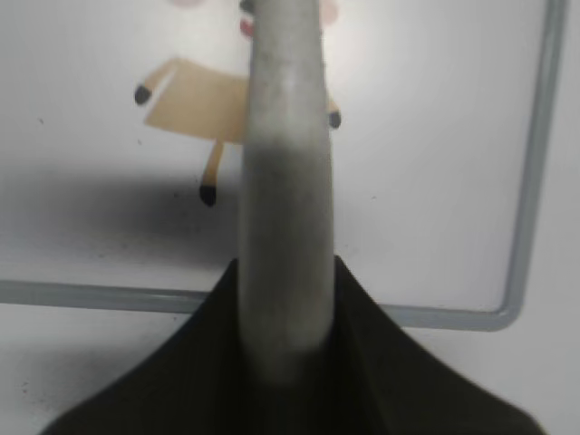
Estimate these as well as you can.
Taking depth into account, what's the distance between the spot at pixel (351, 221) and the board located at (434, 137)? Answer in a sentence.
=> A straight line from the spot at pixel (351, 221) to the board located at (434, 137) would be 4.2 cm long.
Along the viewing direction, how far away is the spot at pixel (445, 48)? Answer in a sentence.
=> Relative to the camera, the spot at pixel (445, 48) sits at a depth of 15.5 cm.
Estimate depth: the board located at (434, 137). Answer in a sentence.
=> The board located at (434, 137) has a depth from the camera of 15.8 cm.
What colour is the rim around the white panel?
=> The rim is grey.
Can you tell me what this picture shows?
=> A blurry, pale rod-like object rises from a dark base in front of a white panel with a grey rim and part of a cartoon figure on it.
